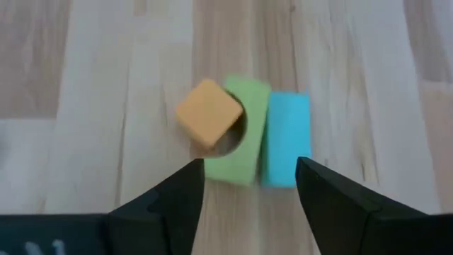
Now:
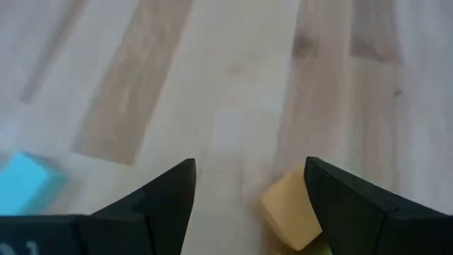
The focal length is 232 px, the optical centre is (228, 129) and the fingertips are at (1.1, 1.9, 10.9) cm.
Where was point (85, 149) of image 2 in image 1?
[2, 114]
